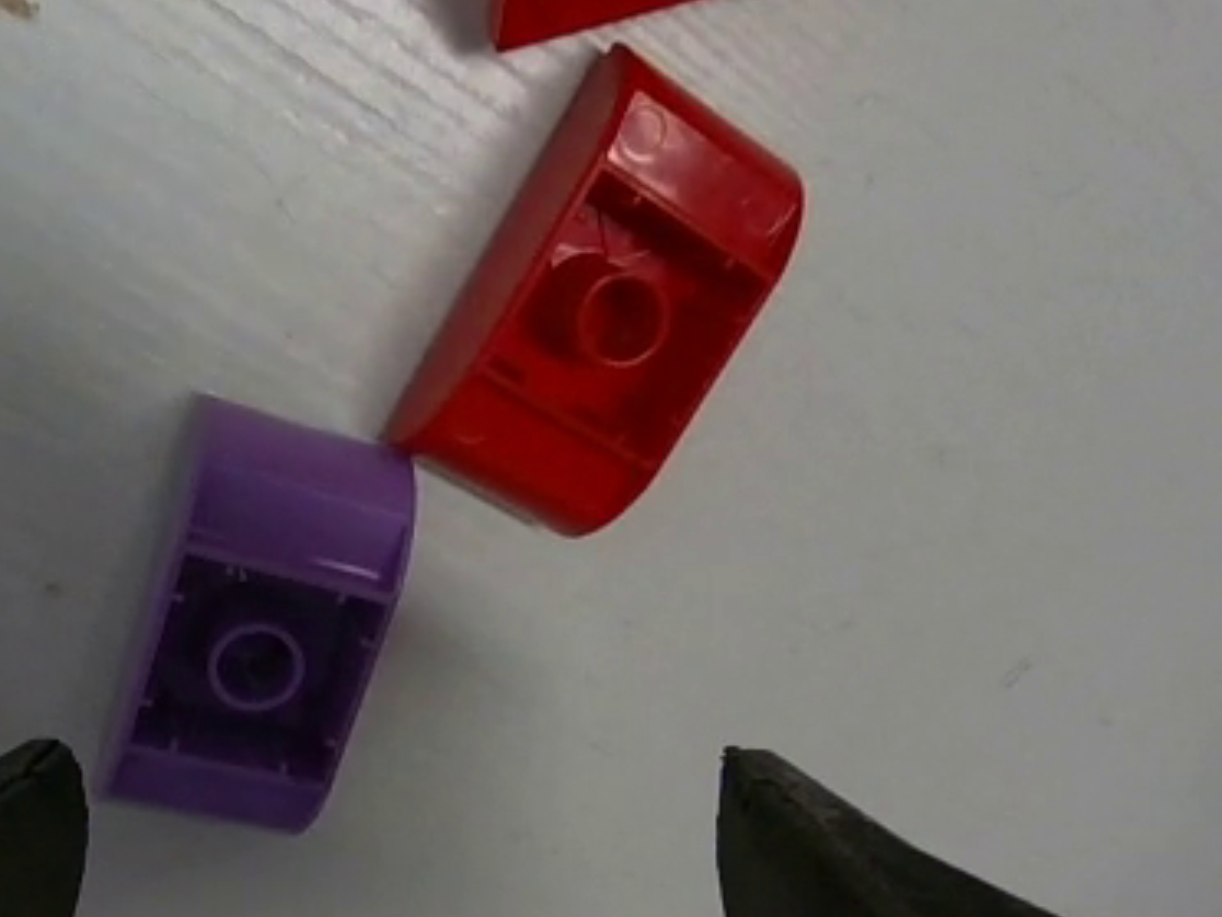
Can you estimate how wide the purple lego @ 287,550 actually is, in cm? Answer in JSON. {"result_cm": 3.2}
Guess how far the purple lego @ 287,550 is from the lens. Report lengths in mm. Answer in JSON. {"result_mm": 175}
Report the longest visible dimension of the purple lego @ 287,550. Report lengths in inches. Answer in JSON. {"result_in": 2.2}
